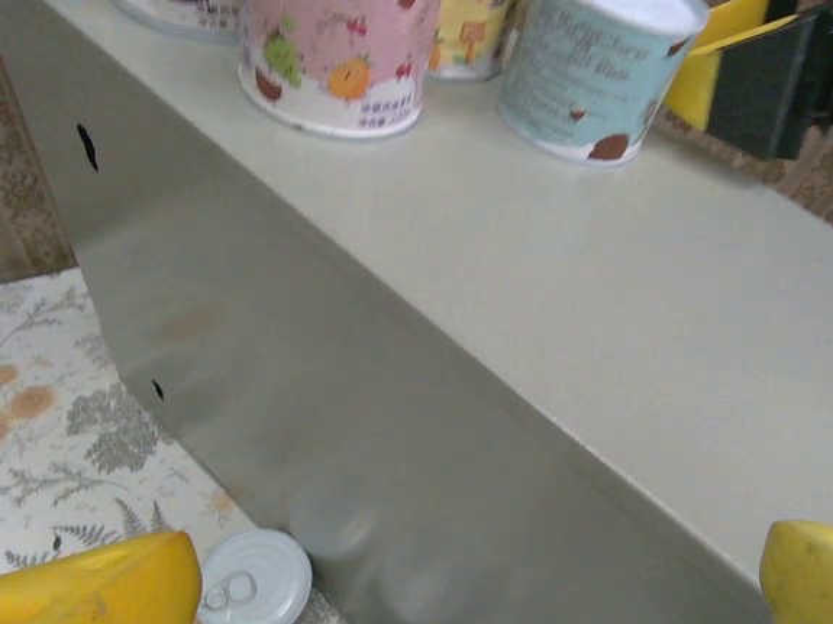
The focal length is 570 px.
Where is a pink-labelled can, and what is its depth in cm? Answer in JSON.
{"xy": [329, 65], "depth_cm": 19.6}
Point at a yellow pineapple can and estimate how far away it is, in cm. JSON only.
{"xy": [468, 51], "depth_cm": 25.9}
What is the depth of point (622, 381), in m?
0.177
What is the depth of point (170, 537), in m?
0.088
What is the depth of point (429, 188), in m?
0.213
